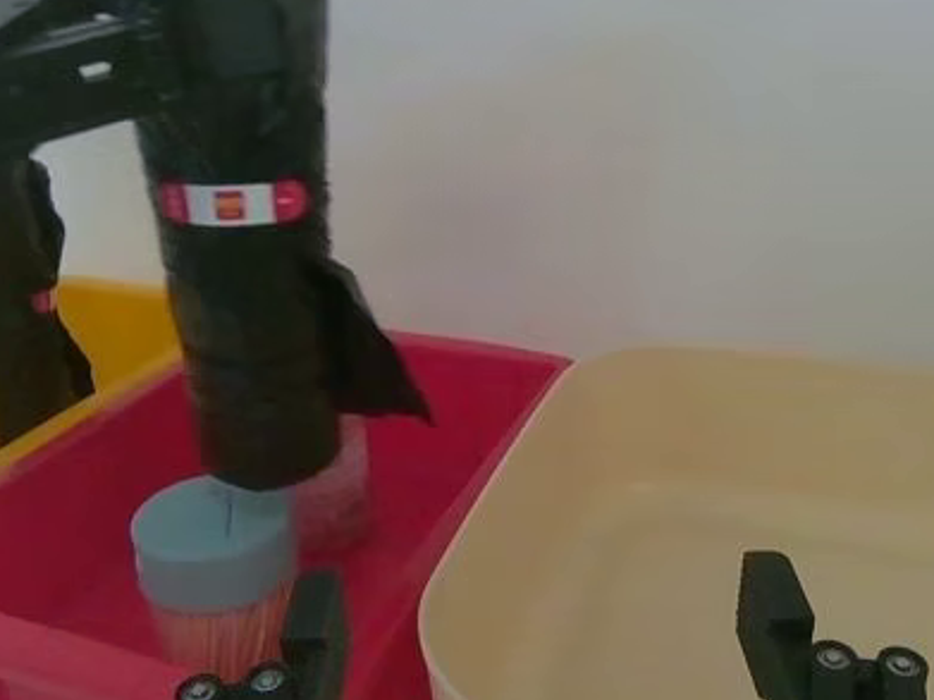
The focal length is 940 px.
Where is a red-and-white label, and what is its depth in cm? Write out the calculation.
Location: (197, 204)
Edges: (161, 205), (307, 202)
Size in pixels = √((307 − 161)² + (205 − 202)²) = 146 px
Actual size ≈ 3.7 cm
Distance = focal length × actual size ÷ size in pixels = 940 × 3.7 ÷ 146 = 23.8 cm
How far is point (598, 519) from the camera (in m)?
0.435
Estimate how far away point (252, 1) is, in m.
0.210
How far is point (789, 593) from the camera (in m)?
0.161
